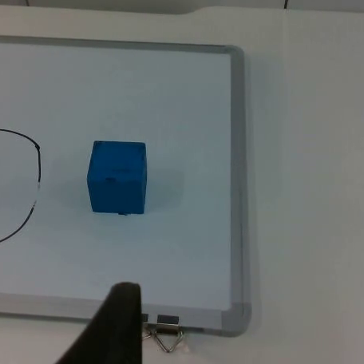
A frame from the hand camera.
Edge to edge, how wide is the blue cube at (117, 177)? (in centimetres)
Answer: approximately 5.3 centimetres
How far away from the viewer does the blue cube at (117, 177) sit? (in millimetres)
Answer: approximately 426 millimetres
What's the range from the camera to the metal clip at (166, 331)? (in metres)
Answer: approximately 0.397 metres
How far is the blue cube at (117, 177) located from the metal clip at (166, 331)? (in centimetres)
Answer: approximately 13.6 centimetres
